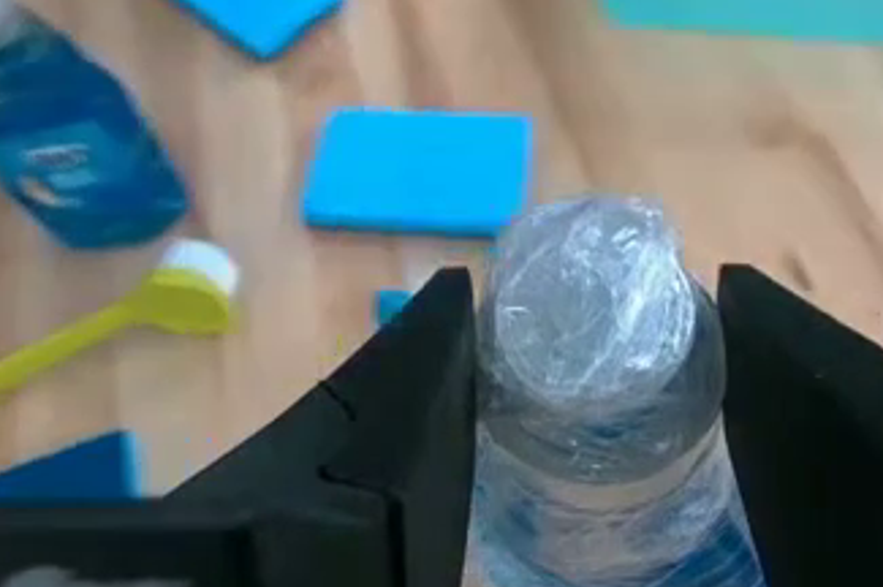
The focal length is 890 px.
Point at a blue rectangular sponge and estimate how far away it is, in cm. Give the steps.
Position in the image: (414, 169)
Opposite edges: (309, 167), (529, 177)
Span in the image = √((529 − 309)² + (177 − 167)²) = 220 px
True span ≈ 10.7 cm
Depth = focal length × true span ÷ span in the image = 890 × 10.7 ÷ 220 = 43.3 cm
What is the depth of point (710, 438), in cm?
10.4
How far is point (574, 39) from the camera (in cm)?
49.3
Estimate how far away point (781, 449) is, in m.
0.084
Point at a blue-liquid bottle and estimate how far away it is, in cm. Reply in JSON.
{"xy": [47, 118], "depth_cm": 35.0}
